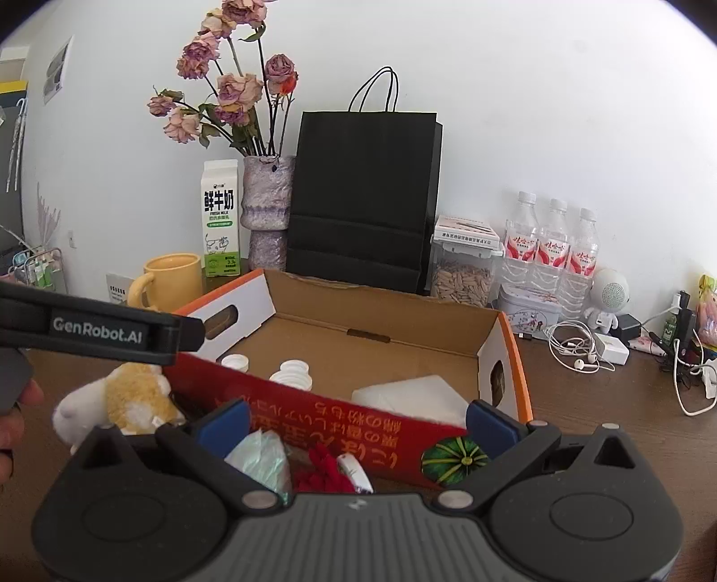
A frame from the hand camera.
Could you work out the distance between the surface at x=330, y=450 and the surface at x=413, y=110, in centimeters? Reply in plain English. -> The real-world distance between the surface at x=330, y=450 and the surface at x=413, y=110 is approximately 59.5 cm.
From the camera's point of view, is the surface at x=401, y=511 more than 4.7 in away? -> no
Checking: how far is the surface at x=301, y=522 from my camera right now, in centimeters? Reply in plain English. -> The camera is separated from the surface at x=301, y=522 by 4.8 cm.
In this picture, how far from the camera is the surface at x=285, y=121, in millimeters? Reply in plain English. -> The range from the camera to the surface at x=285, y=121 is 569 mm.
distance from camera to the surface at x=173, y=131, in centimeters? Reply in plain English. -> The surface at x=173, y=131 is at a depth of 46.1 cm.
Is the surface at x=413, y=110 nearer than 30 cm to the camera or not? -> no
